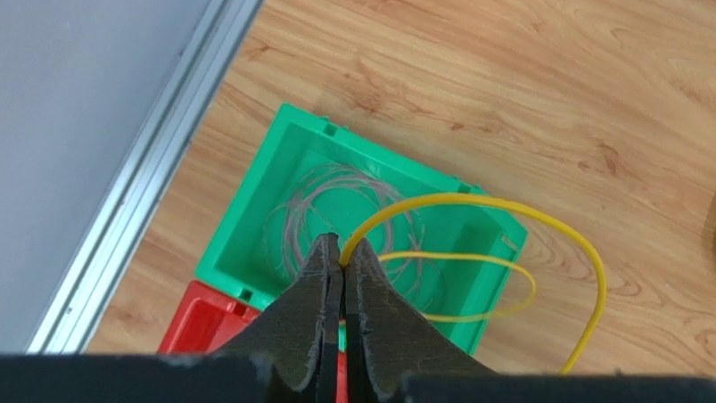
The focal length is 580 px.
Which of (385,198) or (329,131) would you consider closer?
(329,131)

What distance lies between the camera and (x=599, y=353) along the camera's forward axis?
1.358ft

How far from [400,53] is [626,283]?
23.5cm

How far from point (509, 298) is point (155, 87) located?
1.067 feet

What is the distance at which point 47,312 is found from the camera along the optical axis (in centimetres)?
47.0

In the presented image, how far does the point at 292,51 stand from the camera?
442 millimetres

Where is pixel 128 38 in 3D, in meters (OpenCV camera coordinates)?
(-0.164, -0.116, 0.404)

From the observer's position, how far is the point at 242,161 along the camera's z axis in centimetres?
43.5

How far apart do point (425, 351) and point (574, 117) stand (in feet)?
1.284

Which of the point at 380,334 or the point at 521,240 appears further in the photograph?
the point at 521,240

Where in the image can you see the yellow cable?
(602, 275)

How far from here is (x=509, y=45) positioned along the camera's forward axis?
17.22 inches

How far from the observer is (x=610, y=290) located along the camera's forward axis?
418 millimetres

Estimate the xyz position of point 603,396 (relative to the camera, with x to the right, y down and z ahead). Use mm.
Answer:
(14, 11, 33)

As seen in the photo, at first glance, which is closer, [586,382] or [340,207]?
[586,382]

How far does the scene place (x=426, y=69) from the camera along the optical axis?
438mm

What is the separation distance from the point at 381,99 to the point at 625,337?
0.245 metres

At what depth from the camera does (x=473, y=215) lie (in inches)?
15.06

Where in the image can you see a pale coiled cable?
(344,204)
